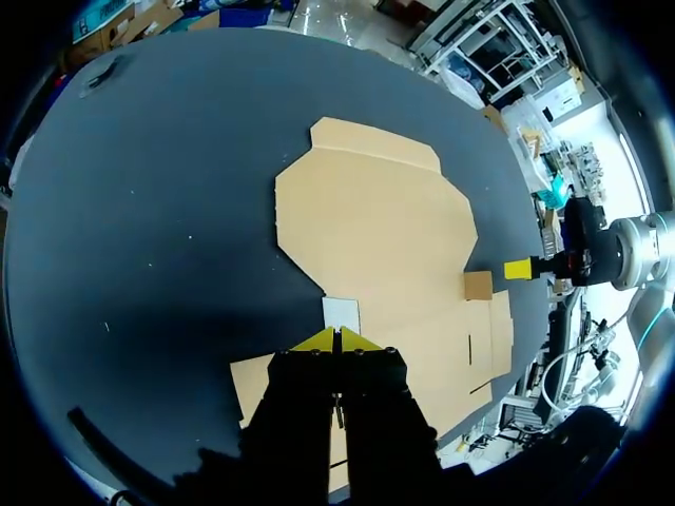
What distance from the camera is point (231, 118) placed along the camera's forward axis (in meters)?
0.17

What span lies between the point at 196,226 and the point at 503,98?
393.2cm

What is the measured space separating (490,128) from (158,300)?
0.76 meters

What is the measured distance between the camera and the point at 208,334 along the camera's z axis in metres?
0.13

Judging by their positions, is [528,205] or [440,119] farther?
[528,205]

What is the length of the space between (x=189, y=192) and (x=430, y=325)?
263mm

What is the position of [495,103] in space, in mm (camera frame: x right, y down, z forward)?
(2368, -2191, 2221)

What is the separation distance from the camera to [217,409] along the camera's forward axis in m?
0.12

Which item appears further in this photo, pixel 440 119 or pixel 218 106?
pixel 440 119

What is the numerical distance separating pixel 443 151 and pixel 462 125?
153 mm

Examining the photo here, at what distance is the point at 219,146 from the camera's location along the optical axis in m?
0.16

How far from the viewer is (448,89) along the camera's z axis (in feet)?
3.98

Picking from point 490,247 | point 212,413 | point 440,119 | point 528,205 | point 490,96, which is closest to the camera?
point 212,413

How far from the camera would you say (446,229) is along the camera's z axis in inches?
9.93

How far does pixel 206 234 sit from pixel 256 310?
0.07 metres

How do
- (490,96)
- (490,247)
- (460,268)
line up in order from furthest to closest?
(490,96)
(490,247)
(460,268)

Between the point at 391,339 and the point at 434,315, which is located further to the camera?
the point at 434,315

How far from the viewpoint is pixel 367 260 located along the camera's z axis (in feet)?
0.65

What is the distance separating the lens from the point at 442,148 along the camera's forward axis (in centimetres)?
29.5

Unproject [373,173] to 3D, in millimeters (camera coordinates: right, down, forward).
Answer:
(36, -78, 223)

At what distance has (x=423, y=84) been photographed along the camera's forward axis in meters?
0.34

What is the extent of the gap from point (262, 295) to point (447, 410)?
265 mm

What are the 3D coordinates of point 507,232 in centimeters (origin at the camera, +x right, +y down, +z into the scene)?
(32.2, -2.9, 33.7)
